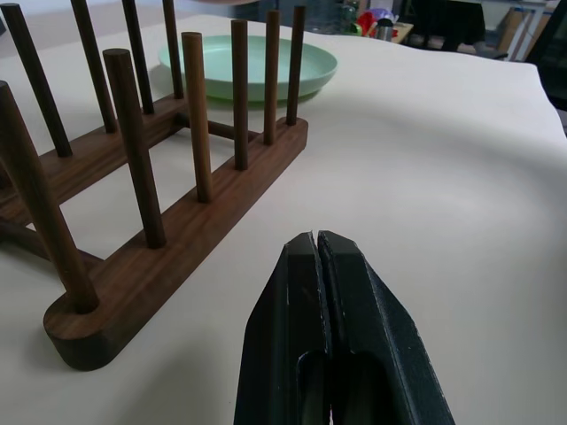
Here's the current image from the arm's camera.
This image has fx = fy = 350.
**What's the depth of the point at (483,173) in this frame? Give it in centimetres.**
26.3 centimetres

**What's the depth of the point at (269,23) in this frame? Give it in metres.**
0.199 metres

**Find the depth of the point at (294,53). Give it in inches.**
9.5 inches

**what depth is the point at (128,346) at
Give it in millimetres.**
134 millimetres

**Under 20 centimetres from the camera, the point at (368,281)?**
yes

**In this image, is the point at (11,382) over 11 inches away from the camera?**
no

